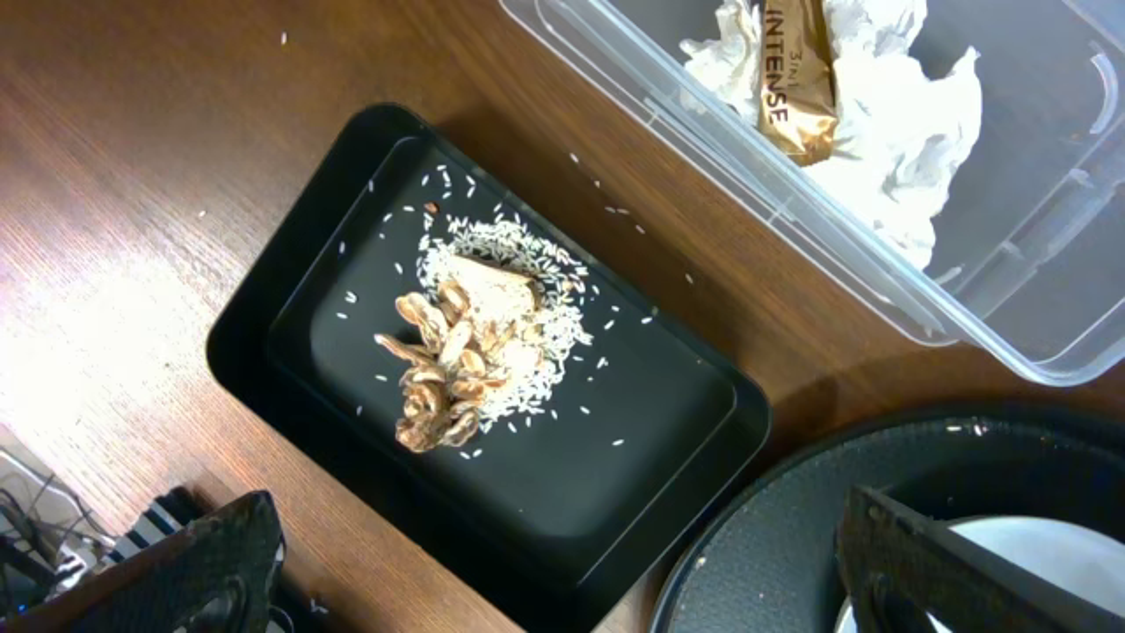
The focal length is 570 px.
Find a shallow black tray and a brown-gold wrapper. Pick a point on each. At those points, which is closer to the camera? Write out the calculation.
Shallow black tray: pixel (549, 517), depth ≈ 34.6 cm
Brown-gold wrapper: pixel (798, 90), depth ≈ 27.5 cm
Depths: 27.5 < 34.6
Closer: brown-gold wrapper
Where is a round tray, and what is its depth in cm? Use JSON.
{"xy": [1013, 459], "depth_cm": 31.1}
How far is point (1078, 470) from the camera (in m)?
0.308
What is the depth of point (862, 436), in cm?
31.7
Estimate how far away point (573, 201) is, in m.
0.325
